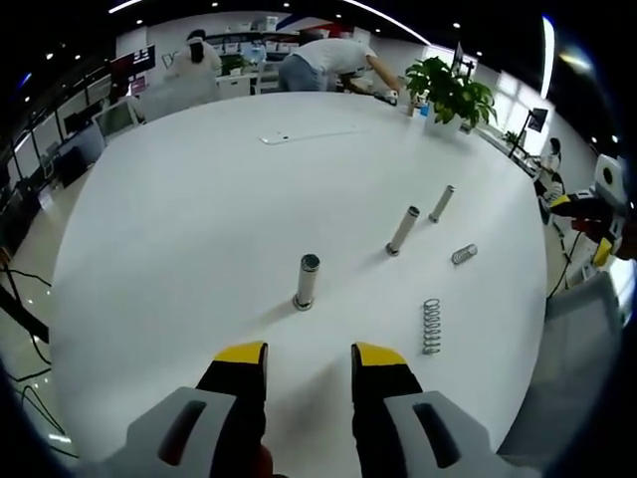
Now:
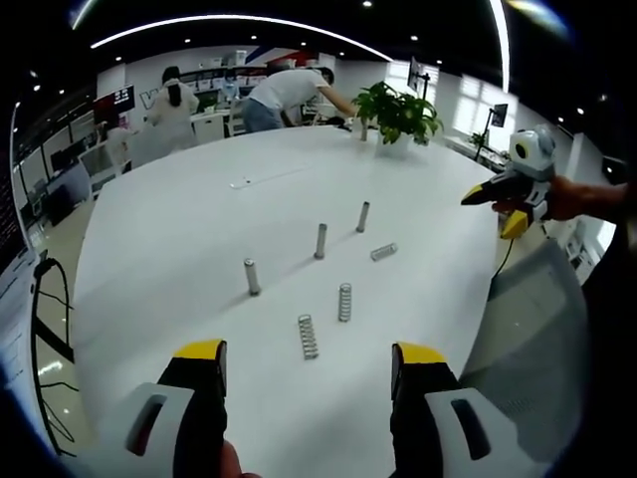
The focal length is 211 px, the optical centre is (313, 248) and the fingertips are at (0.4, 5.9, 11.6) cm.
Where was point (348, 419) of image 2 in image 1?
out of view
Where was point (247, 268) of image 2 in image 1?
[305, 272]
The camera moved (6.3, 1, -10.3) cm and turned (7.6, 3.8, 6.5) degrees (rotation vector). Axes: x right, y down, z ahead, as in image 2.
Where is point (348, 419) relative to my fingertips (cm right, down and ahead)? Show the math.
Match in image 1: out of view, so can't triangulate
Depth by eye ≈ 15.5 cm
Right of the camera ≈ 3.5 cm
Down from the camera ≈ 16.9 cm
From the fingertips = (right, down, depth) - fingertips = (3.5, 16.9, 15.5) - (0.4, 5.9, 11.6) = (3.1, 11.0, 3.9) cm
Between the fingers? no
